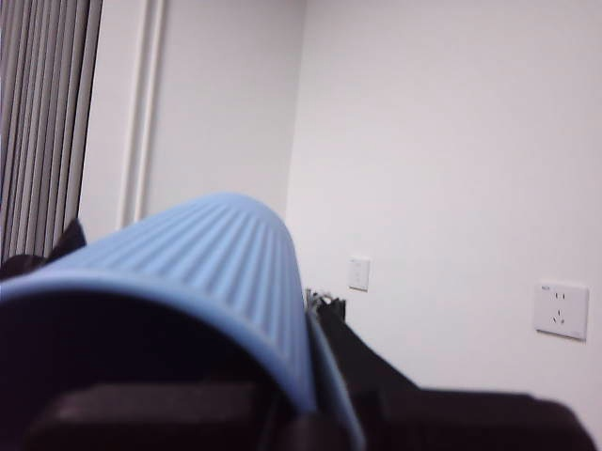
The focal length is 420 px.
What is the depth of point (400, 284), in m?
1.084
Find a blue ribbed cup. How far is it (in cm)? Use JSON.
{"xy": [208, 244], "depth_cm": 10.0}
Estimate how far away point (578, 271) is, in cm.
74.1
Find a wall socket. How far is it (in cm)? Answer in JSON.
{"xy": [562, 311], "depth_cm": 75.5}
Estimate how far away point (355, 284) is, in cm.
122.2
